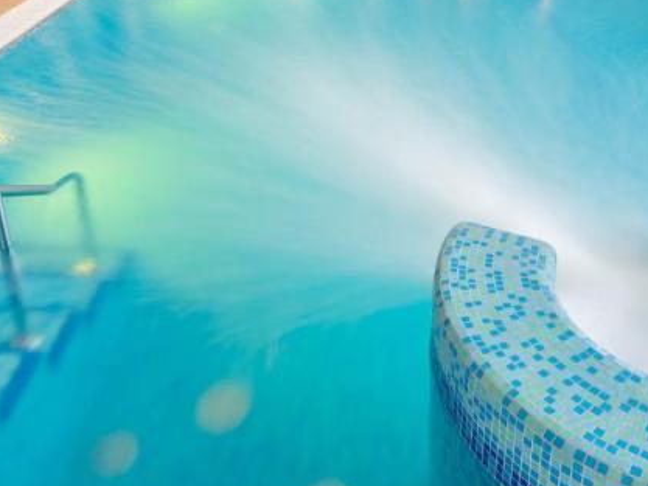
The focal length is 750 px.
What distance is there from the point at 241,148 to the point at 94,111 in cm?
97

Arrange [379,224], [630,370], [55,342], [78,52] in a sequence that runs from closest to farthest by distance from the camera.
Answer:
[630,370] < [55,342] < [379,224] < [78,52]

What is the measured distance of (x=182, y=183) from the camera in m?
3.42

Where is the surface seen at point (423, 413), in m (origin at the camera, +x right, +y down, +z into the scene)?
(0.29, 0.48, 2.27)

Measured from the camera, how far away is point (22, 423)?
221 centimetres

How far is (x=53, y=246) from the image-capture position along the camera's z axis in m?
3.00

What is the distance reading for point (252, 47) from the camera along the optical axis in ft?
16.5

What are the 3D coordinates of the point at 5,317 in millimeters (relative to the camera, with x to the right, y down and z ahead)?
(-1052, 231, 2612)

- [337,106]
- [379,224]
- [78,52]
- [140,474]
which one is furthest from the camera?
[78,52]

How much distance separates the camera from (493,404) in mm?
1585

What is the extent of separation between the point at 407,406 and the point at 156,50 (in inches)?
138

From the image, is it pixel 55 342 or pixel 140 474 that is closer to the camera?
pixel 140 474

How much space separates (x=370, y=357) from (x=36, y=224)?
1552 mm

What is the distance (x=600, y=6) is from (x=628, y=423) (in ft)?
16.0

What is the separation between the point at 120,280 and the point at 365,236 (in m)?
0.95

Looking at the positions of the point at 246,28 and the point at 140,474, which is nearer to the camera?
the point at 140,474

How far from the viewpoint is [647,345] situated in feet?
7.16

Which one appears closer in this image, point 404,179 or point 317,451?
point 317,451

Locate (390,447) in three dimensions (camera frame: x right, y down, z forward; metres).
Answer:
(0.19, 0.55, 2.15)

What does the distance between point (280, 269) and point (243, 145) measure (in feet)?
3.64

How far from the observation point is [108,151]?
12.2ft

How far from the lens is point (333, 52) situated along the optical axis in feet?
16.1

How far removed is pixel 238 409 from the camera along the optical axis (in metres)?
2.26
